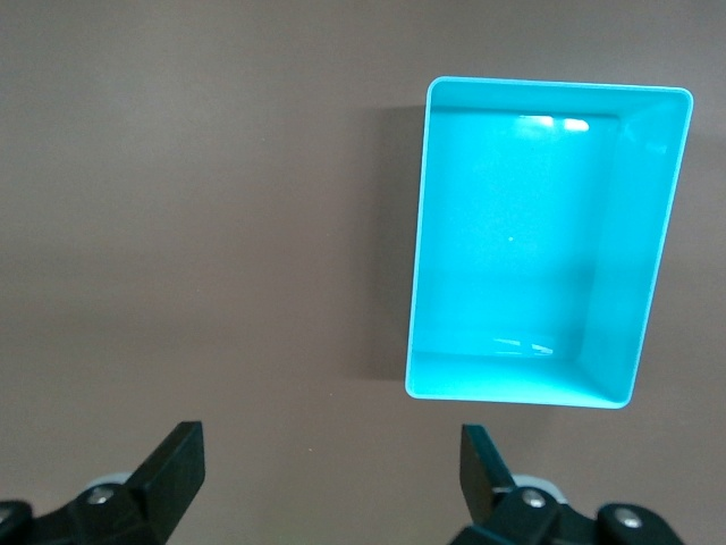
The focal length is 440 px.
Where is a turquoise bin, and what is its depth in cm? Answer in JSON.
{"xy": [548, 176], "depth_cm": 50.8}
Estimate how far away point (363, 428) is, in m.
0.592
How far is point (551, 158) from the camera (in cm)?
50.4
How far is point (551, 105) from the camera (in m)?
0.460
